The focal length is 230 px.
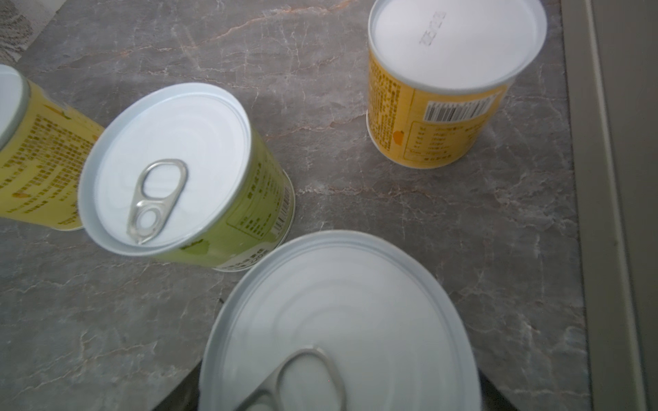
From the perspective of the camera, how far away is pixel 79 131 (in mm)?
142

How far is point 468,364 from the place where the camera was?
0.061 m

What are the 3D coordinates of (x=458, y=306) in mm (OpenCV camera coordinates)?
(64, 51, 121)

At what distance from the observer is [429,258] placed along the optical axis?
0.130 m

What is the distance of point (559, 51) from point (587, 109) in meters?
0.059

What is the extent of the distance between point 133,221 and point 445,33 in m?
0.151

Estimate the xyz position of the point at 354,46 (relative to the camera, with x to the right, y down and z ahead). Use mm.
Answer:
(15, -121, 190)

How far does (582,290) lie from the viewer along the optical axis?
117 millimetres

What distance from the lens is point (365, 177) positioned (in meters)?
0.150

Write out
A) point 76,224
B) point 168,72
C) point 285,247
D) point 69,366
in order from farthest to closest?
1. point 168,72
2. point 76,224
3. point 69,366
4. point 285,247

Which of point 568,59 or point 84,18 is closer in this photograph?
point 568,59

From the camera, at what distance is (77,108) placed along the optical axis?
0.661 feet

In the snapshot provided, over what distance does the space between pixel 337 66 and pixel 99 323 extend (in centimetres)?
22.8

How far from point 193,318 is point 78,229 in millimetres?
112

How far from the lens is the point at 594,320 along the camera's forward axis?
0.359 ft

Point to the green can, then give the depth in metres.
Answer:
[170, 171], 0.096 metres

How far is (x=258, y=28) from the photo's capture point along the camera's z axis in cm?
21.0

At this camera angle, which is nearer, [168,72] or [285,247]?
[285,247]
